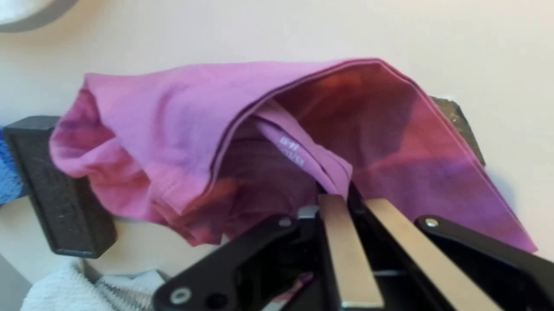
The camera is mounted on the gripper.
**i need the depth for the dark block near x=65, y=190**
Roughly 0.257 metres

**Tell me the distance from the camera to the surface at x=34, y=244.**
Roughly 0.337 metres

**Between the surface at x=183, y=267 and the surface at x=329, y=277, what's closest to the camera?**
The surface at x=329, y=277

